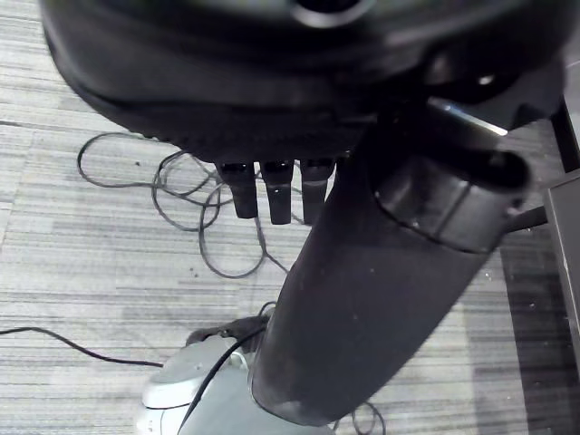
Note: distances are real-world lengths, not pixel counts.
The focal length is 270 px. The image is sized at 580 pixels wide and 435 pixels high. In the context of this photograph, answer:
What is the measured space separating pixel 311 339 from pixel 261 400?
4.7 centimetres

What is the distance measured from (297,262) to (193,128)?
42 millimetres

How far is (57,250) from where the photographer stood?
21.57 inches

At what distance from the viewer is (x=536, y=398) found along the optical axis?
0.75 metres

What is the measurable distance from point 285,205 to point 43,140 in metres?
0.71

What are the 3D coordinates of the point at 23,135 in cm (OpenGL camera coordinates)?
(-60.4, 20.3, -58.1)

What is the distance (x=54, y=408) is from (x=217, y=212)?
473 mm

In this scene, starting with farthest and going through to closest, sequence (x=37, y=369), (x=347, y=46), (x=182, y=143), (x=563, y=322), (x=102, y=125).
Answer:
(x=563, y=322), (x=102, y=125), (x=37, y=369), (x=182, y=143), (x=347, y=46)

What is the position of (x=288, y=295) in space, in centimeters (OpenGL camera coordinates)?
(-0.4, -1.9, -7.8)

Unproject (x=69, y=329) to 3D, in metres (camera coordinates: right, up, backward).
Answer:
(-0.449, -0.193, -0.523)

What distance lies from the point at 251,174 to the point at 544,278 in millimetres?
1097

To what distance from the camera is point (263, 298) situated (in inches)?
24.85

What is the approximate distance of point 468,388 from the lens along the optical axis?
0.71 metres

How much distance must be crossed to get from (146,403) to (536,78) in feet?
1.29

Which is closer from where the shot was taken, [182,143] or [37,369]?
[182,143]

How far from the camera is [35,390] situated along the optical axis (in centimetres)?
48.8

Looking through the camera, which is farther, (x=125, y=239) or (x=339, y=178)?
(x=125, y=239)

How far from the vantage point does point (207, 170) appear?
2.201ft

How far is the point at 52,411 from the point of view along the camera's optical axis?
48.7 cm

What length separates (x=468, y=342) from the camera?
0.74 m

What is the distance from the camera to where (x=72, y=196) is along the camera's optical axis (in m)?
0.58

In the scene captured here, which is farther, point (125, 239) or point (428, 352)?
point (428, 352)

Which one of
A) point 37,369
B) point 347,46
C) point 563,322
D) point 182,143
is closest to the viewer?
point 347,46
